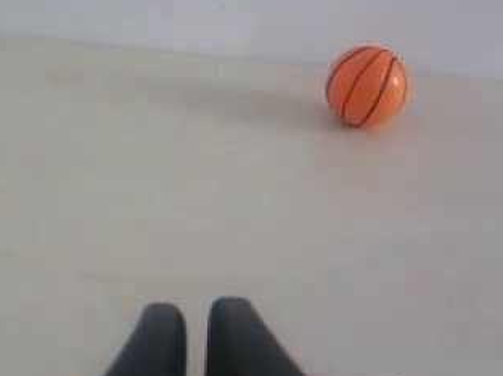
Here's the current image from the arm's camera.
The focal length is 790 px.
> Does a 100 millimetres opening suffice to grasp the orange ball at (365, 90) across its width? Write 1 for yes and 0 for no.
1
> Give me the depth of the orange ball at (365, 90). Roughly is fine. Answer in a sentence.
The camera is separated from the orange ball at (365, 90) by 580 millimetres.
